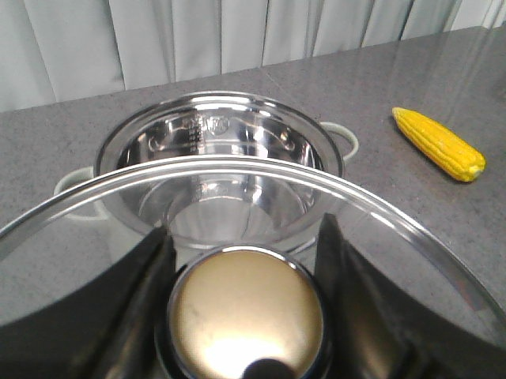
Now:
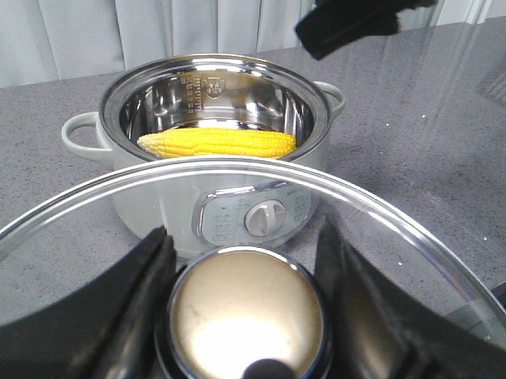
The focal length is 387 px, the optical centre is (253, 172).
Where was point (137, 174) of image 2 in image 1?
moved
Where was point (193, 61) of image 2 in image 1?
[195, 99]
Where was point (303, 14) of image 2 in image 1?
[311, 26]
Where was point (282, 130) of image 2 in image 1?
hidden
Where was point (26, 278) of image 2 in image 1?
hidden
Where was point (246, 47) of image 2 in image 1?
[251, 60]
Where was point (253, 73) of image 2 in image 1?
[260, 113]
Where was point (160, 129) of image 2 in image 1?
hidden
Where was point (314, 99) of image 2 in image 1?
[324, 147]
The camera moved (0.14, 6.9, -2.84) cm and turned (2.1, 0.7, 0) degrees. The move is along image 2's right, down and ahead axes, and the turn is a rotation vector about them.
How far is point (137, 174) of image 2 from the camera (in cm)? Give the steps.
Match in image 1: it moved, so can't triangulate
Depth ≈ 17.5 cm
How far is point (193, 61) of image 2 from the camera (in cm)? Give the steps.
Match in image 1: (195, 99)
Lens distortion: small
With the camera's turn undone = (195, 99) rotated by (-2.1, -0.7, 0) degrees = (191, 113)
Parallax in y = 113 - 61 = 52 px
Pixels from centre = 113 - 172 = -59 px
Depth = (focal length × move down - pixels from centre × move ahead) / parallax = (387 × 6.9 - (-59) × (-2.84)) / 52 = (2670.3 - 167.56) / 52 = 2502.74 / 52 = 48.1 cm
